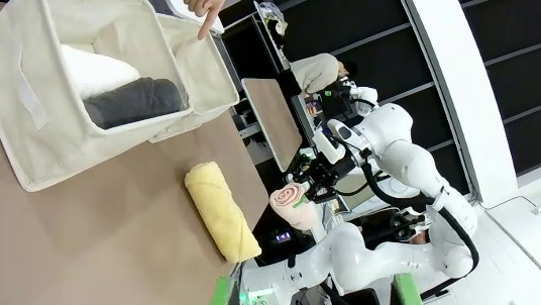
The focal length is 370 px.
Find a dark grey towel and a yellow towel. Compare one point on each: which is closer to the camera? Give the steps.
Dark grey towel: pixel (144, 99), depth ≈ 46.2 cm
Yellow towel: pixel (225, 221), depth ≈ 71.5 cm
Compare the depths: 46.2 < 71.5
Closer: dark grey towel
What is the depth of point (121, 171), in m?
0.527
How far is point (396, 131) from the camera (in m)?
0.840
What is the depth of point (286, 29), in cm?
386.2
